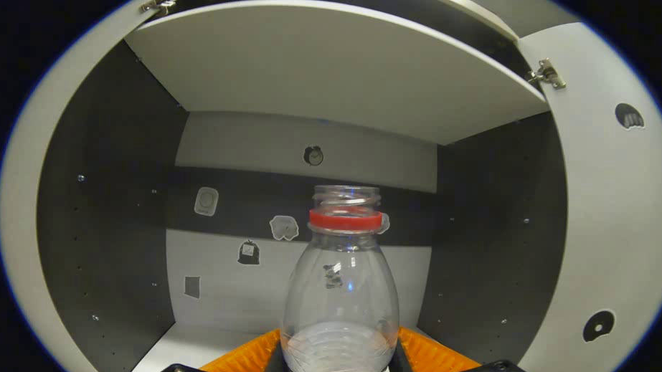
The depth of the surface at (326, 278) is 9.2 cm.
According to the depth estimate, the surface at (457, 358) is 7.0 cm from the camera.
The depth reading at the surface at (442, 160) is 41.7 cm.
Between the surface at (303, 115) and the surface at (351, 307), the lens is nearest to the surface at (351, 307).
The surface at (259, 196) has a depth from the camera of 34.8 cm.
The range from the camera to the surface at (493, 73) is 17.1 cm.
